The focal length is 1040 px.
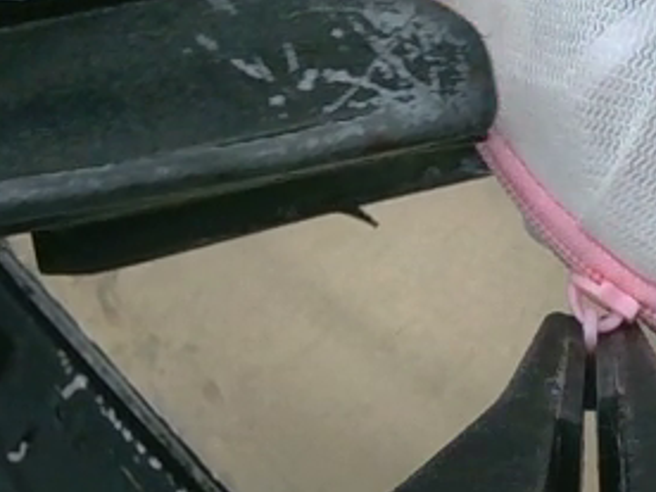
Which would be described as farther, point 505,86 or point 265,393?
point 265,393

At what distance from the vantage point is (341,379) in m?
0.319

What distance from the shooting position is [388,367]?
0.308 metres

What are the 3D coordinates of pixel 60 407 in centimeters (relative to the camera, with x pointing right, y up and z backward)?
(-8.9, -5.6, -39.4)

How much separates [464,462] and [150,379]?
0.291 metres

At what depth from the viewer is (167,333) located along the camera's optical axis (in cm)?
37.4

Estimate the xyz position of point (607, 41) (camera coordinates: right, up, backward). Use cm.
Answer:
(3.4, 2.5, -12.3)

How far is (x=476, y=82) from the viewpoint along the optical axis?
11.6cm

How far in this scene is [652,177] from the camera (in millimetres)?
123

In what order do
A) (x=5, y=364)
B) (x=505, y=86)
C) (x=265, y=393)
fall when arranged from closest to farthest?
(x=505, y=86) → (x=265, y=393) → (x=5, y=364)

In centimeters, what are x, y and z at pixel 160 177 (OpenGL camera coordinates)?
(-1.7, 0.7, -11.8)

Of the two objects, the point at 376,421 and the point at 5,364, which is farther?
the point at 5,364

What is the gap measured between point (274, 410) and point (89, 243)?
16.6 cm

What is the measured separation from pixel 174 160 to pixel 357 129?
20 mm

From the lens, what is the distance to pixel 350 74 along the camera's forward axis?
0.383ft

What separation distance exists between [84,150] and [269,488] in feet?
0.723

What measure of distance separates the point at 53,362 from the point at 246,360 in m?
0.089

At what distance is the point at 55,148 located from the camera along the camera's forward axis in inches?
4.77

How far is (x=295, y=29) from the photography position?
11.8cm

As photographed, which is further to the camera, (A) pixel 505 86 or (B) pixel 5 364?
(B) pixel 5 364

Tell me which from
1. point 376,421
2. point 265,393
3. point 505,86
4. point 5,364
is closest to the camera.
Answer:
point 505,86

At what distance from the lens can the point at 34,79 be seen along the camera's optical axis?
0.400 ft
